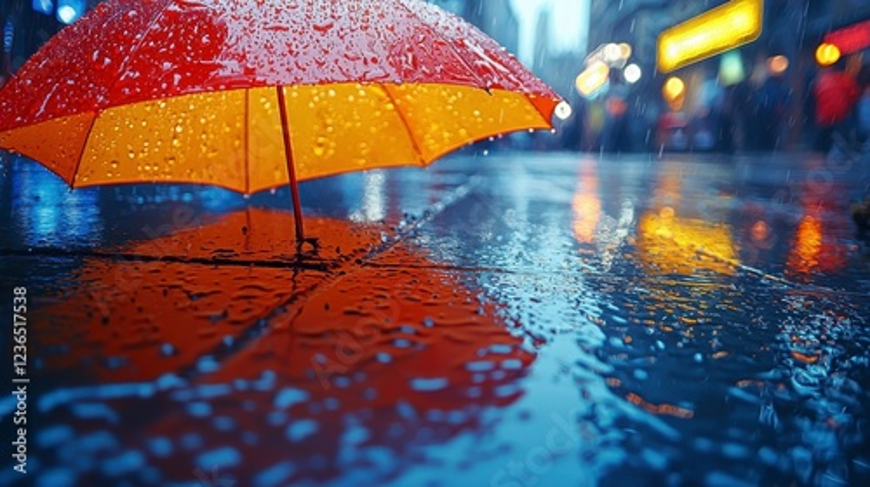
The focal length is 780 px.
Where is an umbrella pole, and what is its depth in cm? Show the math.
Location: (291, 167)
Endpoints: (279, 87), (301, 242)
Apparent span = sqrt((301 - 279)**2 + (242 - 87)**2) = 157 px
Actual span ~ 30.0 cm
Depth = focal length * actual span / apparent span = 780 * 30.0 / 157 = 149.0 cm
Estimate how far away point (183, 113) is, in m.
1.590
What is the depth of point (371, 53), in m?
1.159
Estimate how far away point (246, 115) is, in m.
1.655
